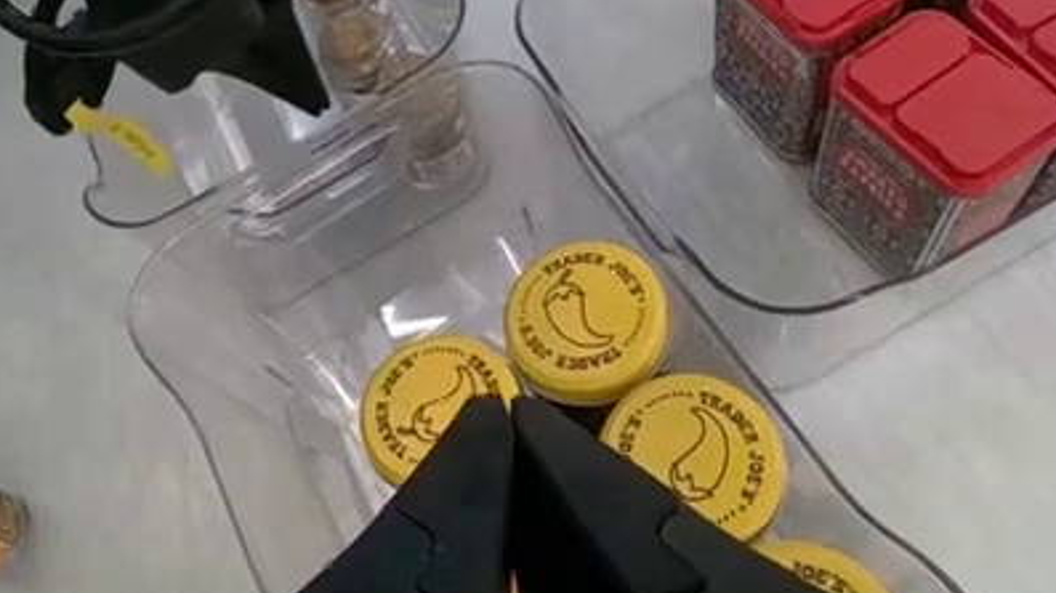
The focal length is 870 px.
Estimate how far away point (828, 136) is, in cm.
32.9
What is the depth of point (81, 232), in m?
0.476
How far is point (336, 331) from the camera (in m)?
0.407
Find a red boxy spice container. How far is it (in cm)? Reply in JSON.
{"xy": [945, 126], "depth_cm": 28.0}
